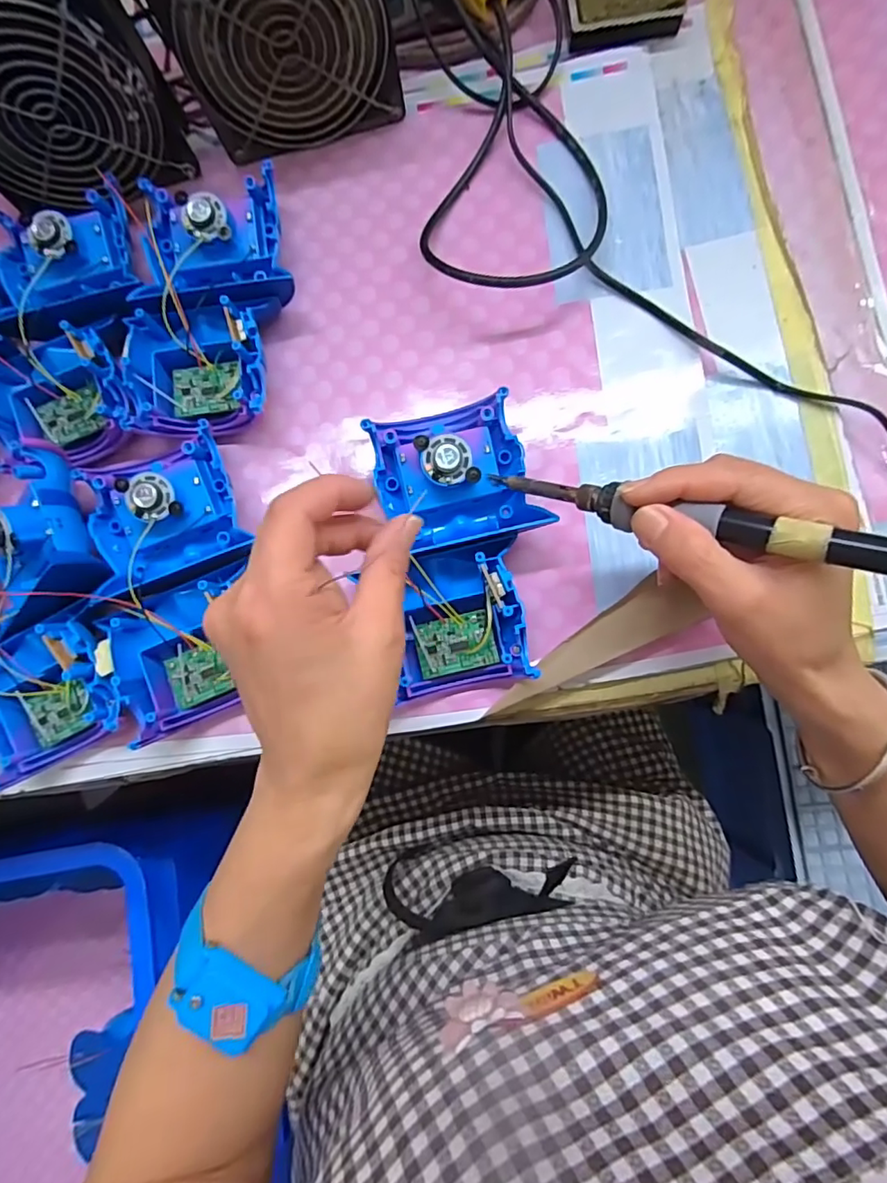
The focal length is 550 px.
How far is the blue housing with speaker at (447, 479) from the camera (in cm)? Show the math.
Edges: (377, 496), (525, 462)
Actual size ≈ 8.4 cm
Apparent size = √((525 − 377)² + (496 − 462)²) = 152 px
Depth = focal length × actual size ÷ apparent size = 550 × 8.4 ÷ 152 = 30.4 cm
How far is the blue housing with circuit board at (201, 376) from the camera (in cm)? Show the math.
Edges: (120, 367), (265, 367)
Actual size ≈ 8.7 cm
Apparent size = 265 − 120 = 145 px
Depth = focal length × actual size ÷ apparent size = 550 × 8.7 ÷ 145 = 33.0 cm
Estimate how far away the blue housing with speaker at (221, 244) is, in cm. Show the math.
Edges: (132, 292), (294, 292)
Actual size ≈ 9.9 cm
Apparent size = 294 − 132 = 162 px
Depth = focal length × actual size ÷ apparent size = 550 × 9.9 ÷ 162 = 33.6 cm
